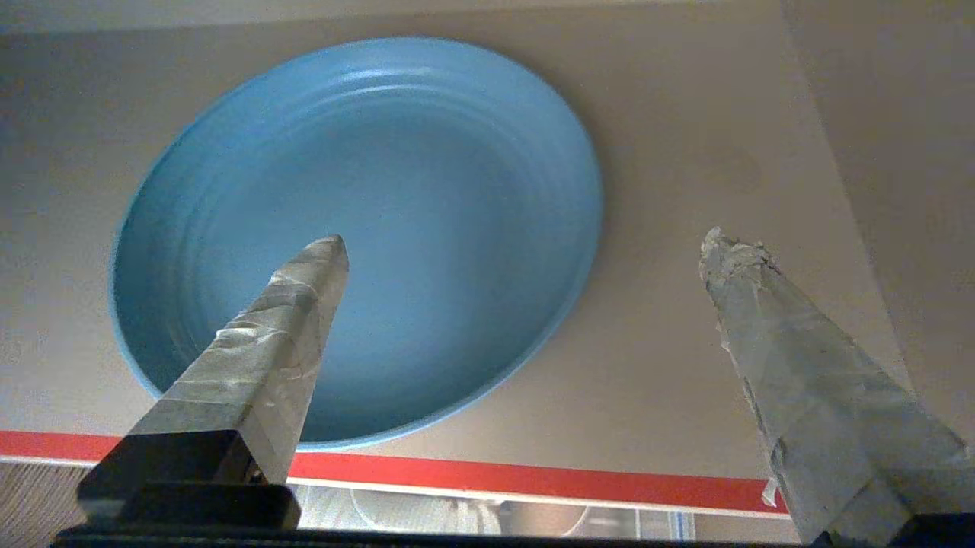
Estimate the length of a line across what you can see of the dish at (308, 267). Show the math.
Physical size ≈ 20.2 cm
Edge pixels: (127, 358), (584, 130)
Size in pixels = √((584 - 127)² + (358 - 130)²) = 511 px
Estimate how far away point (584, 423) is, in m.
0.17
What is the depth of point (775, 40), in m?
0.26
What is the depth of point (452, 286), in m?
0.21
